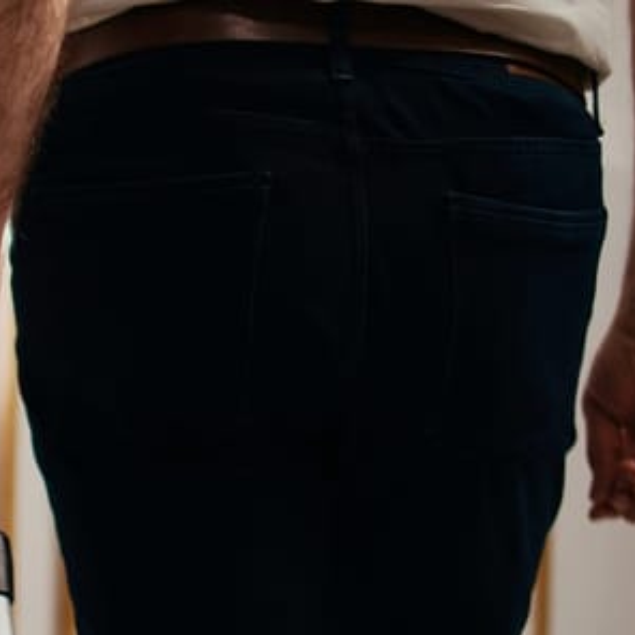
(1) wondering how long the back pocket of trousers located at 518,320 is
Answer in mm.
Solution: 179
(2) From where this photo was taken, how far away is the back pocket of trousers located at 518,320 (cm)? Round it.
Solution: 213
